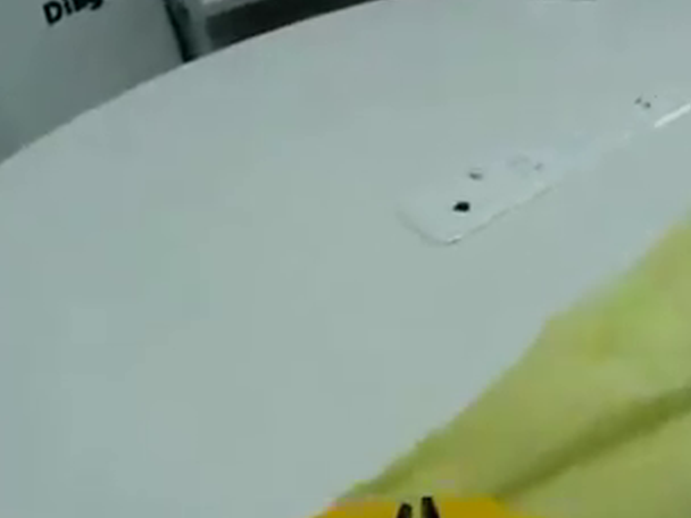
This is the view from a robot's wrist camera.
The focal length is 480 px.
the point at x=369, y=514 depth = 3.9 inches
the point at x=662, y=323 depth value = 7.1 inches
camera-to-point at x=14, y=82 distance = 68.2 inches
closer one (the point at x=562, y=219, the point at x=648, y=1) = the point at x=562, y=219
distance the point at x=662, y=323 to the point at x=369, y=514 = 6.3 inches
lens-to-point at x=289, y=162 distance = 14.3 inches
